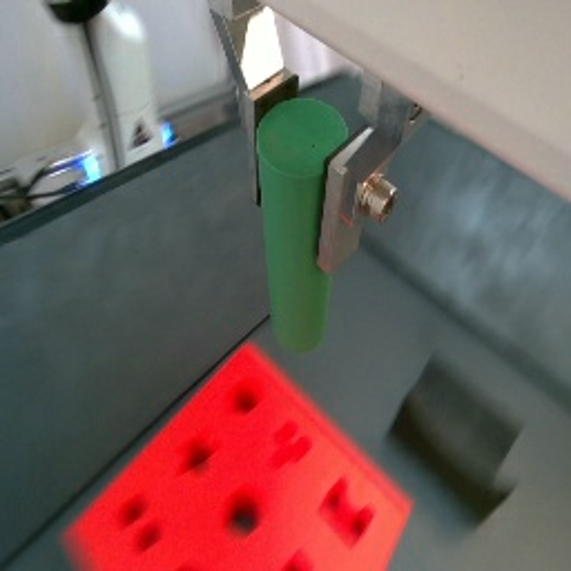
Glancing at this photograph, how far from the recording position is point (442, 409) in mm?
462

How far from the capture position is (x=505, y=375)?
1.672ft

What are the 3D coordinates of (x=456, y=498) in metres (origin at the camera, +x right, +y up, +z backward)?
(0.205, -0.183, -0.400)

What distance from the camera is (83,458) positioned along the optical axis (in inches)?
14.85

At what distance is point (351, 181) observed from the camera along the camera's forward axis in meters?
0.109

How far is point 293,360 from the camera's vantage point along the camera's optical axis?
49.6cm

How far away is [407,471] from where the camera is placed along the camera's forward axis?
41.9cm

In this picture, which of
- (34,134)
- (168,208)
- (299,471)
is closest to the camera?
(299,471)

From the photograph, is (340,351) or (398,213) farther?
(398,213)

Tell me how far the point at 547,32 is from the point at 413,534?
0.416 meters

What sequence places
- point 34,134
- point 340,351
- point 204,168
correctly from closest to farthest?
point 204,168 < point 340,351 < point 34,134

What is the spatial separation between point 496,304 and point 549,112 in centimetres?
57.2

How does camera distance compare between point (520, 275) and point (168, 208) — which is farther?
point (520, 275)

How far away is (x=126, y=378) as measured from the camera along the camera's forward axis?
406 millimetres

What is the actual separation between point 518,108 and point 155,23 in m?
0.981

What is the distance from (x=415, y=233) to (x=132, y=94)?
1.633 ft

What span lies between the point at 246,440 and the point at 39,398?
0.216m

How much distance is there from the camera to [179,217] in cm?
45.5

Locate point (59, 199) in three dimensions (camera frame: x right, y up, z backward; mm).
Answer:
(-250, 75, -393)

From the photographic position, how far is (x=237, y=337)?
0.496 m

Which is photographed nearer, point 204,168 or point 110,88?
point 204,168

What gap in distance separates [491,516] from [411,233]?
1.130 feet

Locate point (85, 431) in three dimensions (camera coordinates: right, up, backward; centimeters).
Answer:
(-21.2, -11.8, -38.0)
